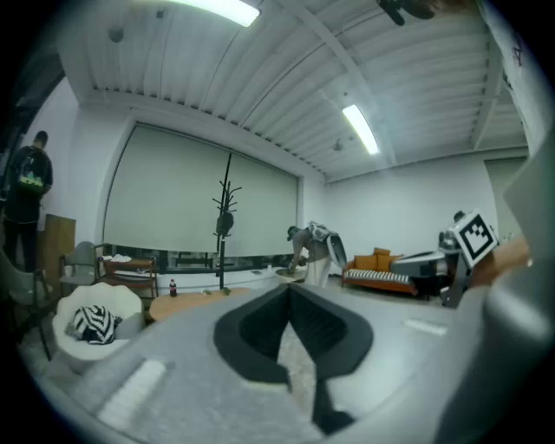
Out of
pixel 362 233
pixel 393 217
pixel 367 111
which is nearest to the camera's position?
pixel 367 111

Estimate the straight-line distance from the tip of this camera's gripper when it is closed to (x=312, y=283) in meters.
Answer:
1.645

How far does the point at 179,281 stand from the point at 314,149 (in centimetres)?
326.7

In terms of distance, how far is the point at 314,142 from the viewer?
230.6 cm

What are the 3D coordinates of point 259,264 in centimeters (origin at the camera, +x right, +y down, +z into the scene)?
(-45.4, 84.7, 241.3)

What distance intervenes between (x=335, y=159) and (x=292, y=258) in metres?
2.468

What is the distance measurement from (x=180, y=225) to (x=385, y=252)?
3712 millimetres

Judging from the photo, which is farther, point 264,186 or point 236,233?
point 264,186

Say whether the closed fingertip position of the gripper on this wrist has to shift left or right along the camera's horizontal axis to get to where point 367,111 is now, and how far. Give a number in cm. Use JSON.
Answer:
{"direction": "right", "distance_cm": 119.8}

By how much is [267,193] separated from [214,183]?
102.9cm

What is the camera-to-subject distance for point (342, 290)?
7.413 feet

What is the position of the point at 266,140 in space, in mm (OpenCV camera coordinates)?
(-329, -1559, 2318)

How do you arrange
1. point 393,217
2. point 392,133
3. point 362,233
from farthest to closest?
point 362,233 > point 393,217 > point 392,133

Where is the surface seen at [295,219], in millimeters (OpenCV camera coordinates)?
(276, -1, 3052)

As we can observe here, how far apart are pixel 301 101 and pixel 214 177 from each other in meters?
1.734

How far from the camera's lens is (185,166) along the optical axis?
5.354 feet

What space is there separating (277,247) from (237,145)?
82.35 inches

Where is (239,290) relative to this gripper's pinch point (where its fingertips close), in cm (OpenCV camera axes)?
(-47.4, 69.7, 115.4)

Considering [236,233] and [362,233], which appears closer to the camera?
[236,233]

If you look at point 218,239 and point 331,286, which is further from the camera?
point 331,286

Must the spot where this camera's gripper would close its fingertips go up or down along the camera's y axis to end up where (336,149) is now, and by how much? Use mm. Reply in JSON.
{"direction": "up", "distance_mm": 1201}

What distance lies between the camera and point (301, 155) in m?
2.782

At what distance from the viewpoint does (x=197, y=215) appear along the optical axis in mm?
1738

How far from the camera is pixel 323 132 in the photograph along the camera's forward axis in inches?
78.97

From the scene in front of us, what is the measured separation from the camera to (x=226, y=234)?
5.075 feet

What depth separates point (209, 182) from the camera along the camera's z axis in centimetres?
188.0

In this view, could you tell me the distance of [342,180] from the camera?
337.4 cm
